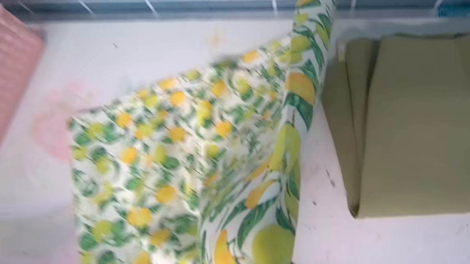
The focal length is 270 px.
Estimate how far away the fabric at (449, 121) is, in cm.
28.5
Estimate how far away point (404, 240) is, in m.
0.313
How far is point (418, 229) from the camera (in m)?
0.315
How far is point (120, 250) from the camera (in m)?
0.338
